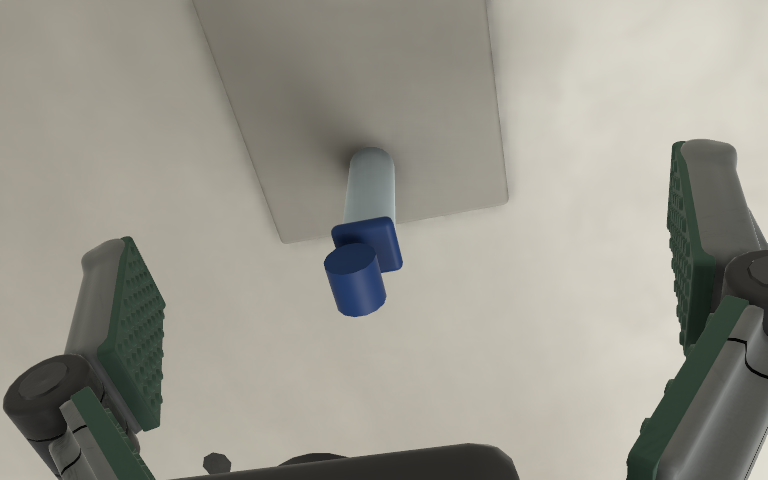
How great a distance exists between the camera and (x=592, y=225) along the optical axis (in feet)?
0.849

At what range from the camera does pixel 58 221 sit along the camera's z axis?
259mm

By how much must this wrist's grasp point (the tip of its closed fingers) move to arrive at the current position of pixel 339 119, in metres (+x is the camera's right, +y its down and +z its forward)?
(-0.020, -0.043, 0.069)

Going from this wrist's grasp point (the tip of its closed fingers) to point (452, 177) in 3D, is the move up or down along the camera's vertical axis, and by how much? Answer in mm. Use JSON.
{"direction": "up", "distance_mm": 22}

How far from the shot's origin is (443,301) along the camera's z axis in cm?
28.2

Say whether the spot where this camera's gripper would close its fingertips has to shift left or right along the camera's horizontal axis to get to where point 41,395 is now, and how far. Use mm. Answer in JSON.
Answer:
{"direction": "left", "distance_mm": 66}

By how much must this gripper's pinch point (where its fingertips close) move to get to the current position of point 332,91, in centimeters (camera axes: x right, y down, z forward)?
(-2.3, -5.3, 6.4)

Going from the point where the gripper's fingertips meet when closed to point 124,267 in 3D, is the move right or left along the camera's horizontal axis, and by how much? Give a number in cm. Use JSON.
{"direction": "left", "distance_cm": 6.7}

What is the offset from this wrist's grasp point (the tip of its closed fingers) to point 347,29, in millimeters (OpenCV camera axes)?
(-16, -71, 51)

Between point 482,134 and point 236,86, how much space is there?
0.095m

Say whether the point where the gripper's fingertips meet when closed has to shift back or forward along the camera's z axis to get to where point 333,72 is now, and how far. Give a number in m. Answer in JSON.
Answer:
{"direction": "forward", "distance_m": 0.060}

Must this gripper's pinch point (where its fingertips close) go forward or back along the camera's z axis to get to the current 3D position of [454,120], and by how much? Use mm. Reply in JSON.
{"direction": "forward", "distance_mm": 69}

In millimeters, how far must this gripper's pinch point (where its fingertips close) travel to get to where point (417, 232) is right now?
104

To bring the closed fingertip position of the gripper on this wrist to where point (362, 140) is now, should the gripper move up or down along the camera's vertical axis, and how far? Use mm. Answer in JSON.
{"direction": "up", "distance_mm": 36}

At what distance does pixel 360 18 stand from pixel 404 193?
0.234ft

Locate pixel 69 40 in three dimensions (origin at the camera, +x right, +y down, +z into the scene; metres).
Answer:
(-0.115, -0.073, 0.217)

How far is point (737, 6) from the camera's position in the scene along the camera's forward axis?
0.209m

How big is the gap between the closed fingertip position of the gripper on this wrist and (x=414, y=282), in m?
0.121

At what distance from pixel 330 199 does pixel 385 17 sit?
7.6cm

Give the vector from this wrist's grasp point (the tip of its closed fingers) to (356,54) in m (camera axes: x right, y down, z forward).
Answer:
(-0.013, -0.064, 0.056)
